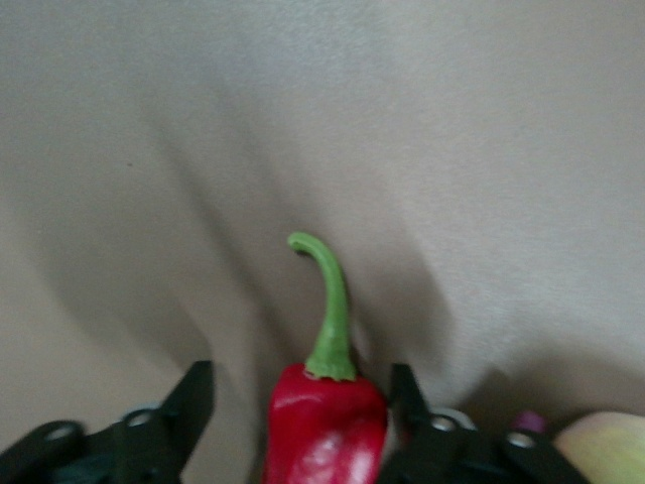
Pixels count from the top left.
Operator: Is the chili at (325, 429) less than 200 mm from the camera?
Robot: yes
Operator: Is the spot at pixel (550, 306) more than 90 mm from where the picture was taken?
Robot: yes
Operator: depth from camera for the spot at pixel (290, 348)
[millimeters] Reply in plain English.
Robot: Close to 150 mm.
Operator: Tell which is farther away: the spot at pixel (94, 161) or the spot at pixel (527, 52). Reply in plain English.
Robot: The spot at pixel (94, 161), it's more distant.
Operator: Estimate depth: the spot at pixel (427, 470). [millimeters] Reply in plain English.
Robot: Somewhere near 85 mm.
